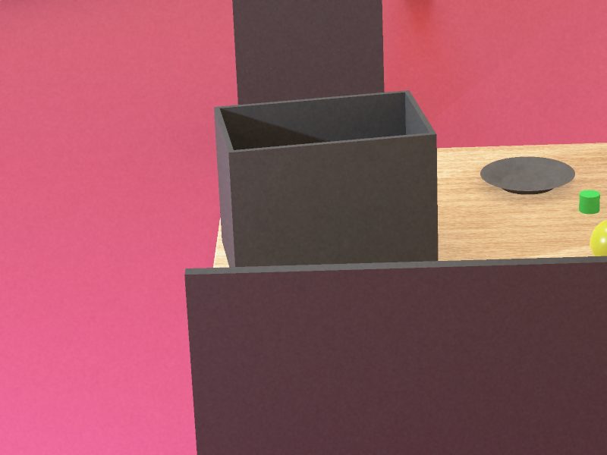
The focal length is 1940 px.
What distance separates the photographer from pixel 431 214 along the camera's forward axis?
9.270 ft

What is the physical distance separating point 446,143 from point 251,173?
7.771ft

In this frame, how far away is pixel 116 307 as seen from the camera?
422.8cm

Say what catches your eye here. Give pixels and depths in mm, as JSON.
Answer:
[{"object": "plate", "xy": [527, 174], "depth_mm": 3206}]

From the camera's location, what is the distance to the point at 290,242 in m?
2.810

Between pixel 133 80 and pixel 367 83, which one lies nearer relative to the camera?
pixel 367 83

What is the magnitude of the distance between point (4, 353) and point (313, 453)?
4.996 feet

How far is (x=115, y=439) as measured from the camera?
145.00 inches

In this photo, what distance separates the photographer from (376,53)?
489.1 centimetres

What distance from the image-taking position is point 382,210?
9.225ft

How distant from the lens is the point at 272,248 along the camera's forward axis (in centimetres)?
280.9

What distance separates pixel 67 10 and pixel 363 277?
3982 millimetres

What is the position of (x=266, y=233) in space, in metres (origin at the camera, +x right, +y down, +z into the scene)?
(-0.053, 0.008, 2.799)

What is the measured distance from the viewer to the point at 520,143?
5.060 m

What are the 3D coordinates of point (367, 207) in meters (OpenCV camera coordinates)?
(0.093, -0.029, 2.806)

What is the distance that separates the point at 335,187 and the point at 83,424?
1152mm

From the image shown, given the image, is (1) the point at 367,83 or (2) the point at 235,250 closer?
(2) the point at 235,250

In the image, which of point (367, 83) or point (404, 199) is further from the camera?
point (367, 83)
